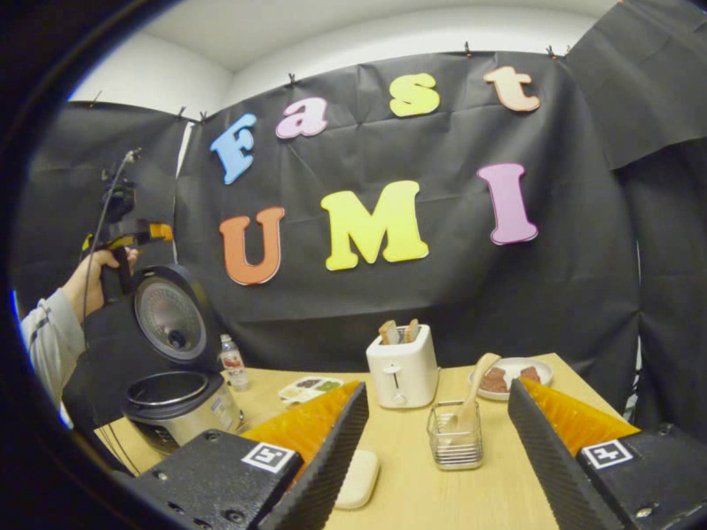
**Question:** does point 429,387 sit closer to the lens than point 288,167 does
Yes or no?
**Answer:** yes

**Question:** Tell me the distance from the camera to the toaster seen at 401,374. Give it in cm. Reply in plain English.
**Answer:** I'd estimate 52.9 cm.

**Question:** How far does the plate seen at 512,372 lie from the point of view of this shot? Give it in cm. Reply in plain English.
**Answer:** The camera is 55.9 cm from the plate seen at 512,372.

